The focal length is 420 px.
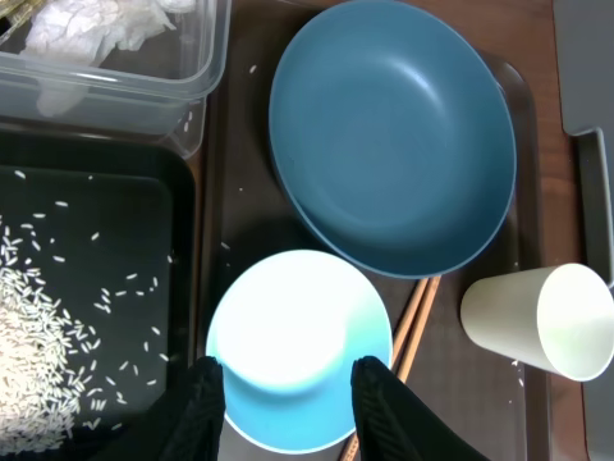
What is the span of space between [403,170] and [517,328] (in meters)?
0.143

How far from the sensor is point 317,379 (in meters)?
0.295

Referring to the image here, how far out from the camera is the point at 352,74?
0.332 metres

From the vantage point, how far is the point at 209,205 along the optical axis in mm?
281

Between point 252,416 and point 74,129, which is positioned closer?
point 74,129

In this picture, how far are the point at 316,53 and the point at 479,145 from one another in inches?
5.93

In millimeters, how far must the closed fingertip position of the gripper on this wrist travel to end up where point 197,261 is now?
187

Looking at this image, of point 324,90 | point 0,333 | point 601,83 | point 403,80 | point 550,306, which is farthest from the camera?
point 601,83

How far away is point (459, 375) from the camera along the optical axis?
34.6 cm

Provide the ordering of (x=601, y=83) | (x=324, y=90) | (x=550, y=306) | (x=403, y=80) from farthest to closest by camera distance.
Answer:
(x=601, y=83) > (x=403, y=80) > (x=324, y=90) > (x=550, y=306)

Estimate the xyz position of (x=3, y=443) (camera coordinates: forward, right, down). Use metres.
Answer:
(0.221, -0.170, 0.119)

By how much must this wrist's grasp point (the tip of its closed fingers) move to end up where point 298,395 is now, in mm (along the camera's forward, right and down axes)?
(192, 0, 80)

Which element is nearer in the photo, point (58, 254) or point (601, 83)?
point (58, 254)

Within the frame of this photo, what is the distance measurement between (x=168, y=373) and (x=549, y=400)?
1.049 feet

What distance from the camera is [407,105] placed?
35.1cm

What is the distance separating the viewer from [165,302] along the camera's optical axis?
0.265 metres

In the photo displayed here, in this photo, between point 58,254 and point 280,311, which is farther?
point 280,311

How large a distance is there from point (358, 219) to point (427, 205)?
6.3cm

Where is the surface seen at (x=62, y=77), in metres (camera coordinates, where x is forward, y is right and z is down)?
(0.173, -0.106, -0.066)

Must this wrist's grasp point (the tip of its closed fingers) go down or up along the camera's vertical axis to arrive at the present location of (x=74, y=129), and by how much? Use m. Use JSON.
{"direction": "up", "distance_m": 0.092}

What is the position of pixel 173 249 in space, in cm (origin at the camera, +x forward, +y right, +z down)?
(27.0, -8.8, 1.2)

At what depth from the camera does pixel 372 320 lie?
27.8 centimetres

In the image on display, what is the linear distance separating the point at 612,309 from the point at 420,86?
0.710ft

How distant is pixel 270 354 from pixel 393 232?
0.436 feet

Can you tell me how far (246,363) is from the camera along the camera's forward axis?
0.279 metres

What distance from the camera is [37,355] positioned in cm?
23.3

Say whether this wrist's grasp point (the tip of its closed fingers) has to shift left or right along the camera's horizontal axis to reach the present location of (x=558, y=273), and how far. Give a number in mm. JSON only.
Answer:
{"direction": "right", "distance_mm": 171}
